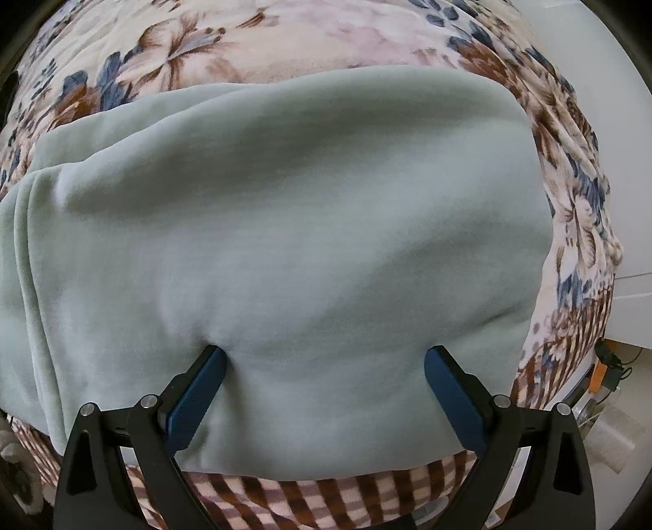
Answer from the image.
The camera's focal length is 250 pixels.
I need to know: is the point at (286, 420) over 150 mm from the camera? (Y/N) N
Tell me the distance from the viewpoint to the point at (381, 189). 103 mm
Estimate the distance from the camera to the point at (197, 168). 99 mm
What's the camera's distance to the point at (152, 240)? 105 mm
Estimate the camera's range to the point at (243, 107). 90 mm
